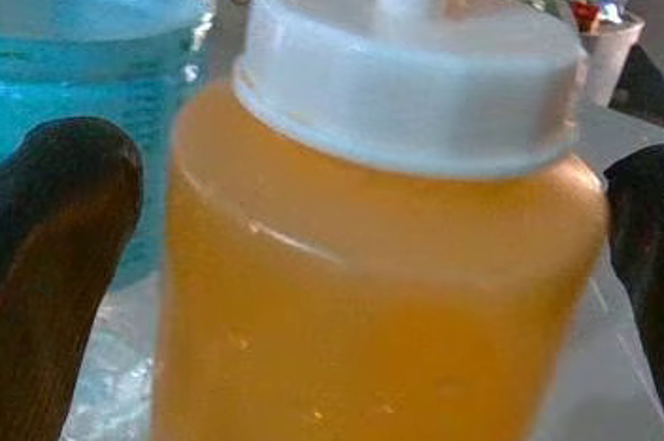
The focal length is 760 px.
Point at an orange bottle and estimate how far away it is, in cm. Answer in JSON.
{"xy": [387, 217], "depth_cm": 7.3}
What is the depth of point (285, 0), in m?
0.07
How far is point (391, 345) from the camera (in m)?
0.07
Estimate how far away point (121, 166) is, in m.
0.09
